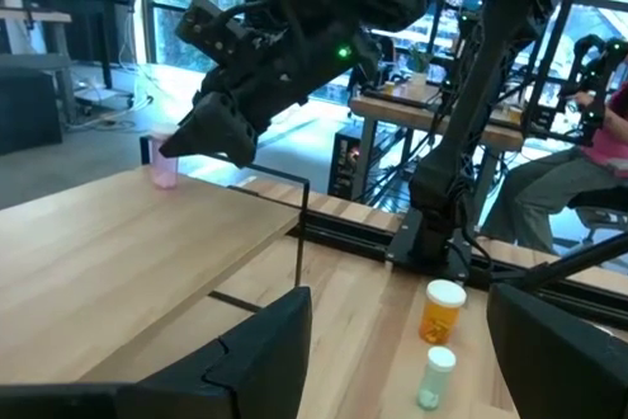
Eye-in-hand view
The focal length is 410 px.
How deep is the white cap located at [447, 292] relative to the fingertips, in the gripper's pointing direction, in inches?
12.9
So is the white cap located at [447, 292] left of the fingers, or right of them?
right
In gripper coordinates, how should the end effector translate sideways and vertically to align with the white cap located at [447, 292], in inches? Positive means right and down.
3.4, 6.8
